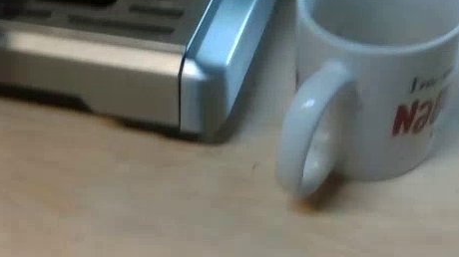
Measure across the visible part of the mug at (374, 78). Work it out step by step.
Physical span ~ 7.4 cm
Edge pixels: (295, 69), (447, 87)
Apparent span = sqrt((447 - 295)**2 + (87 - 69)**2) = 153 px
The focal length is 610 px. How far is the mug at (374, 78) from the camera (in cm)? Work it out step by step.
Depth = focal length * physical span / apparent span = 610 * 7.4 / 153 = 29.5 cm
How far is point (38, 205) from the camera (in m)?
0.35
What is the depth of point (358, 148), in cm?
32.2
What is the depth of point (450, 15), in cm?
30.5
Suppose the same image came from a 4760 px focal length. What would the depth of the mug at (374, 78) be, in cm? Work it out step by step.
Depth = focal length * physical span / apparent span = 4760 * 7.4 / 153 = 230.2 cm
